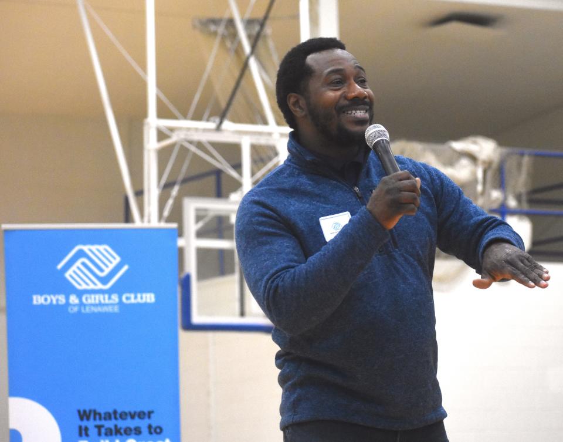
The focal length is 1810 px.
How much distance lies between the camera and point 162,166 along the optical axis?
23422 mm

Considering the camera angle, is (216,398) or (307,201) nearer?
(307,201)

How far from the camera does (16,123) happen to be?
22453 mm

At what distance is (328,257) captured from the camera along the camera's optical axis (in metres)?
3.12

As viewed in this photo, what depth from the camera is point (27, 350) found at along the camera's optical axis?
9930 millimetres

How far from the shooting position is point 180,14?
56.2 feet

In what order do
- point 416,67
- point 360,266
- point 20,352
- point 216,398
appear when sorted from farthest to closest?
1. point 416,67
2. point 216,398
3. point 20,352
4. point 360,266

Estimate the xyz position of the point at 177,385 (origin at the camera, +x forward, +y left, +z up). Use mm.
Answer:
(9977, 574, -909)

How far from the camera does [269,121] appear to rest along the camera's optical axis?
46.0 feet

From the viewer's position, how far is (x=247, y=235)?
11.6 ft

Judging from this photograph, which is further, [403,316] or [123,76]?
[123,76]

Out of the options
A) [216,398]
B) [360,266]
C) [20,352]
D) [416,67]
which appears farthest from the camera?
[416,67]

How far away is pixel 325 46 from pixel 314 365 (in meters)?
0.74

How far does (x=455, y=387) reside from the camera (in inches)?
570

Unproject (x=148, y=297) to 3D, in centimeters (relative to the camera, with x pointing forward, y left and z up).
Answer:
(1013, 75, -43)

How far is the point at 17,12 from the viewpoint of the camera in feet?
54.9

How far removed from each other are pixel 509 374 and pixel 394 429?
11558mm

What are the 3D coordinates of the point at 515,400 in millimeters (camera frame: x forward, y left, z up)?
(14687, -1902, -1452)

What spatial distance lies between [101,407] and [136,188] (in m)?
13.5

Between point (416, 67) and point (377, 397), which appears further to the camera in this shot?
point (416, 67)

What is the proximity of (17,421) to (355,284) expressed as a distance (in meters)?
6.71

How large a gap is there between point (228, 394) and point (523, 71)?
6827mm

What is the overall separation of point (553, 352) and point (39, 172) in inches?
359
